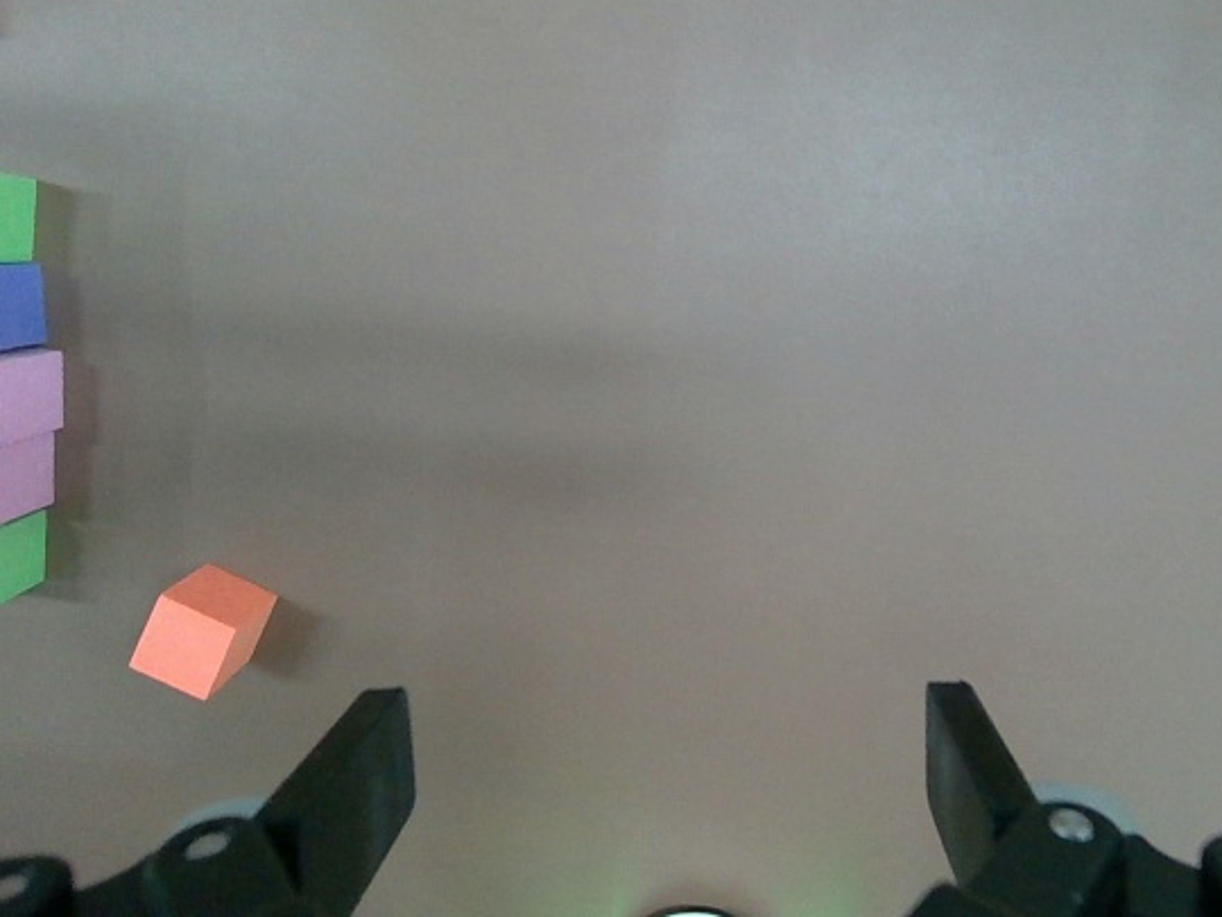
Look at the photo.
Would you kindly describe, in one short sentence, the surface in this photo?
It is a plain, smooth greyish surface.
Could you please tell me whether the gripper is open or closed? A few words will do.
It is open
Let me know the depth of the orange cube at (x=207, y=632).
62.9 cm
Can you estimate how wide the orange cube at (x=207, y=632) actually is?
7.7 cm
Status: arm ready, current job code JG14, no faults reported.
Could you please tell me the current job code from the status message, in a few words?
Job code JG14
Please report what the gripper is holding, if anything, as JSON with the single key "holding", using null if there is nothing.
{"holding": null}
